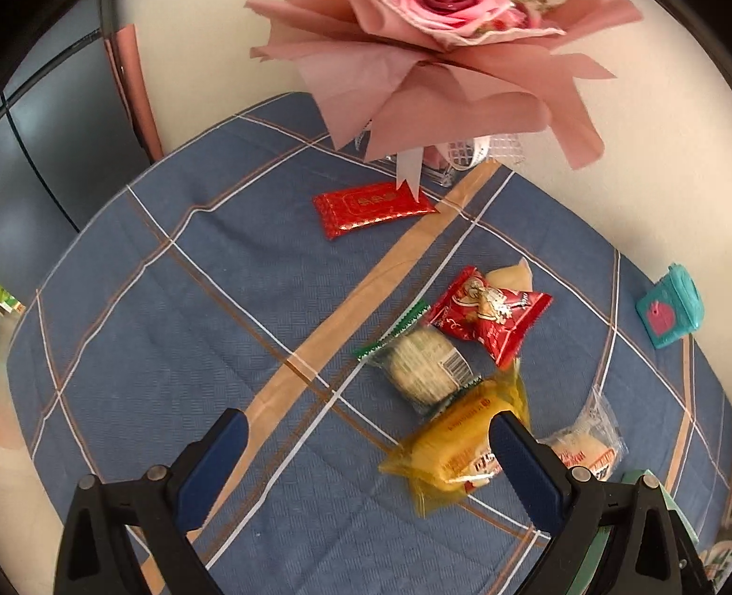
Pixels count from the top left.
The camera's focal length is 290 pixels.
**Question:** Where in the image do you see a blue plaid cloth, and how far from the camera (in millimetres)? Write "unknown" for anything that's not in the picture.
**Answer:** column 172, row 324, 211 mm

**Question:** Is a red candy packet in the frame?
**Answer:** Yes.

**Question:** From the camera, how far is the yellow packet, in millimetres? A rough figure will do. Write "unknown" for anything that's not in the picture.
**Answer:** 138 mm.

